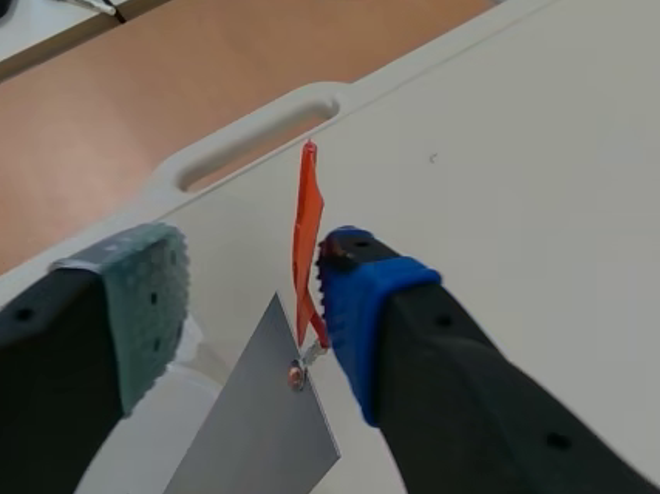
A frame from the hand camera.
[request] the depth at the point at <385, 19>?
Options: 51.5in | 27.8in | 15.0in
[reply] 27.8in
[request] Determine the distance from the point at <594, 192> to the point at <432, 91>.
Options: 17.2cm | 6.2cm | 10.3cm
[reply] 10.3cm
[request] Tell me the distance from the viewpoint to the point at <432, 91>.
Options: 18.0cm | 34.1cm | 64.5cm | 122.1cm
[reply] 34.1cm
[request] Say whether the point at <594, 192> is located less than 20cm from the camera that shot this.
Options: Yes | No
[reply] No
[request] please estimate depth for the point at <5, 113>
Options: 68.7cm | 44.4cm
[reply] 68.7cm
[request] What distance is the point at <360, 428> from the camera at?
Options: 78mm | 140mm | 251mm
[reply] 251mm
